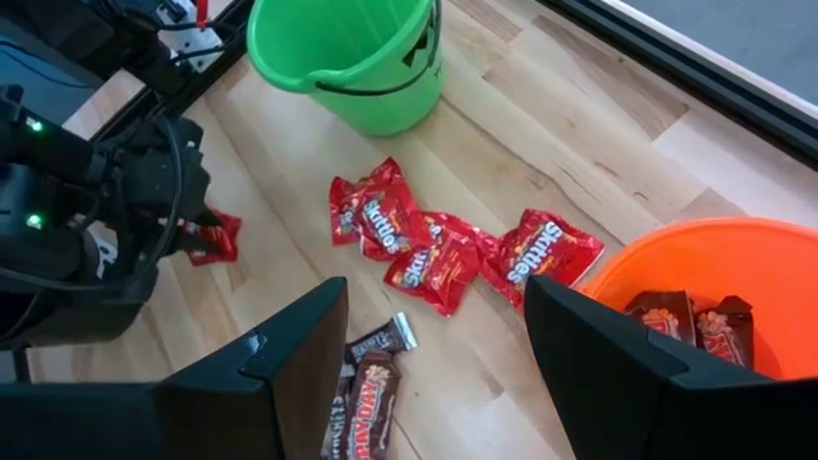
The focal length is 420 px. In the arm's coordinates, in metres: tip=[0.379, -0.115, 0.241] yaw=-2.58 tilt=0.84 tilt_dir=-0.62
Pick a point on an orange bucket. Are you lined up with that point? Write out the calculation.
Orange bucket: at (745, 256)
Going straight down, the gripper lands at: (543, 364)
Gap right in the picture ≈ 0.118 m
Gap up in the picture ≈ 0.045 m
Picture right, in the arm's axes = (cos(yaw), sin(yaw)) = (cos(-2.58), sin(-2.58)) = (-0.846, -0.533)
Picture up, in the arm's axes = (-sin(yaw), cos(yaw)) = (0.533, -0.846)
Move = gap right * picture right + gap up * picture up = 0.118 * (-0.846, -0.533) + 0.045 * (0.533, -0.846) = (-0.076, -0.101) m
Target = tip + move = (0.379, -0.115) + (-0.076, -0.101) = (0.303, -0.216) m
Distance to move = sqrt((-0.076)^2 + (-0.101)^2) = 0.126 m
Lined up (within 0.02 m)? 0.126 >= 0.02, so no
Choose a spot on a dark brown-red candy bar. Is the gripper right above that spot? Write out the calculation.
Dark brown-red candy bar: at (364, 441)
Going straight down, the gripper lands at: (543, 364)
Gap right in the picture ≈ -0.136 m
Gap up in the picture ≈ -0.054 m
Picture right, in the arm's axes = (cos(yaw), sin(yaw)) = (cos(-2.58), sin(-2.58)) = (-0.846, -0.533)
Picture up, in the arm's axes = (-sin(yaw), cos(yaw)) = (0.533, -0.846)
Move = gap right * picture right + gap up * picture up = -0.136 * (-0.846, -0.533) + (-0.054) * (0.533, -0.846) = (0.086, 0.118) m
Target = tip + move = (0.379, -0.115) + (0.086, 0.118) = (0.465, 0.003) m
Distance to move = sqrt(0.086^2 + 0.118^2) = 0.146 m
Lined up (within 0.02 m)? 0.146 >= 0.02, so no
